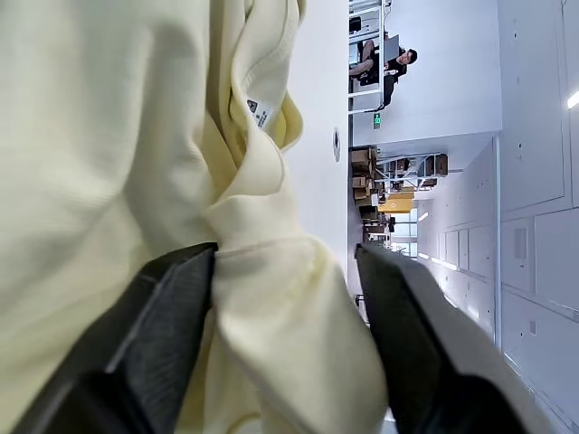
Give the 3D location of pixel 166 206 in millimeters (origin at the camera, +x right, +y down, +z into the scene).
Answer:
(-42, -9, 93)

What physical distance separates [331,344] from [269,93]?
0.12m

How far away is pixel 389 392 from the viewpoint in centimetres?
6.6

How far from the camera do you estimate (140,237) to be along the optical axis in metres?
0.09

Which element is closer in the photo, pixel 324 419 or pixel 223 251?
pixel 324 419

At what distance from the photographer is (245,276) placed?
0.09 m

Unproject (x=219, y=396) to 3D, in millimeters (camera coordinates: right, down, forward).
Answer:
(-23, 55, 93)

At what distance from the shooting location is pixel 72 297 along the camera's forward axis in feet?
0.25

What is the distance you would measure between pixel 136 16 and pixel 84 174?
0.04 metres

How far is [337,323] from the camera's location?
7.8 cm

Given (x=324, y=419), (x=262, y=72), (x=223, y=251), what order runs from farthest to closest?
(x=262, y=72)
(x=223, y=251)
(x=324, y=419)

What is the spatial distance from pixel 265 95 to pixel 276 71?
0.042 feet

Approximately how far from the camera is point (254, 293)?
8.3cm

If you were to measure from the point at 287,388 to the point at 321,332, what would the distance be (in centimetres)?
1.7

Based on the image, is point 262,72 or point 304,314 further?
point 262,72

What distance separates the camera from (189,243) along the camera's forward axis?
96mm

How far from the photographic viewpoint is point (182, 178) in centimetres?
9.3

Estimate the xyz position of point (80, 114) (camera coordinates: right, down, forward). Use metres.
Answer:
(-0.053, -0.030, 0.070)

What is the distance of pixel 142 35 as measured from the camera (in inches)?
2.98

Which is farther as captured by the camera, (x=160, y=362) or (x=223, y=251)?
(x=223, y=251)

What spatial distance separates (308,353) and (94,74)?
0.09 meters

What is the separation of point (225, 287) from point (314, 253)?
31mm

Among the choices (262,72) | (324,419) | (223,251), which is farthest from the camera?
(262,72)
